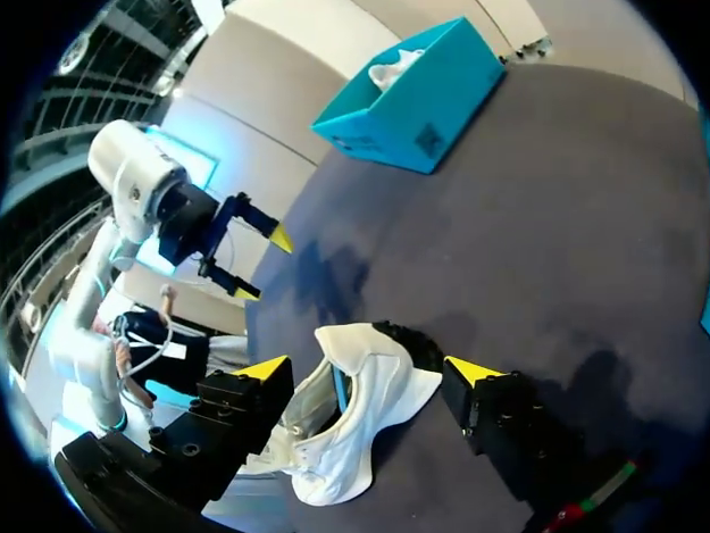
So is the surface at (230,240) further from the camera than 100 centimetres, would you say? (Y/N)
Y.

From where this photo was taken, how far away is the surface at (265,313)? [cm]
Approximately 65.9 centimetres.

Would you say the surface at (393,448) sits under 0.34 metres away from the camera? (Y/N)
Y.

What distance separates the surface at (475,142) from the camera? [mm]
Approximately 288 millimetres.

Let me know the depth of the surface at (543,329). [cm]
Approximately 15.3 centimetres.

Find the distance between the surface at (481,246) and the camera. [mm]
Approximately 233 millimetres.

